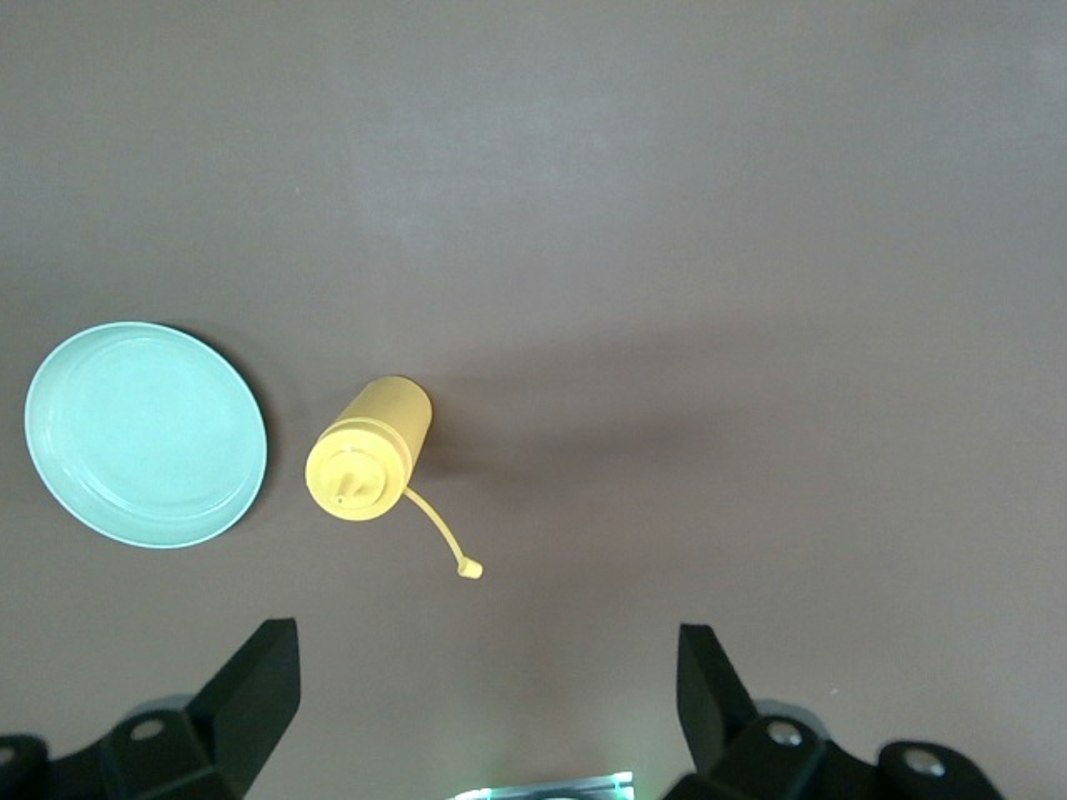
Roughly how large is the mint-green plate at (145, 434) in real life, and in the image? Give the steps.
Physical size ≈ 19.9 cm
Opposite edges: (58, 346), (234, 522)
Size in the image = √((234 − 58)² + (522 − 346)²) = 249 px
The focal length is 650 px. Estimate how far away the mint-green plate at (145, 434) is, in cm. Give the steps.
Distance from the camera = focal length × physical size / size in the image = 650 × 19.9 / 249 = 51.9 cm
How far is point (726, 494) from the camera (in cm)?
59.0
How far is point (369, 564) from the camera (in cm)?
59.9
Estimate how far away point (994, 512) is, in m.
0.602
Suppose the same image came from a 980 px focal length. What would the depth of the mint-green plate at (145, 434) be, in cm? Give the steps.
Distance from the camera = focal length × physical size / size in the image = 980 × 19.9 / 249 = 78.3 cm
